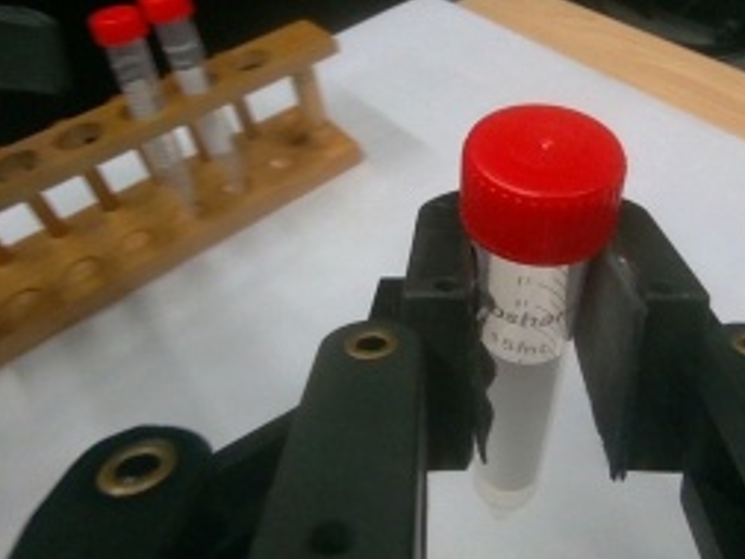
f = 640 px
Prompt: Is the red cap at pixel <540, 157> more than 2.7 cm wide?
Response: Nope.

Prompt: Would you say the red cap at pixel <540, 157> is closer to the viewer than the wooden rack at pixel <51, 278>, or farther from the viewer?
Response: closer

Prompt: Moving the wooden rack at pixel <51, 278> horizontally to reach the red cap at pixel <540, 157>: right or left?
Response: right

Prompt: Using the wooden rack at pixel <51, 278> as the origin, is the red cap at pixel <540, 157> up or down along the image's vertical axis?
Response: up

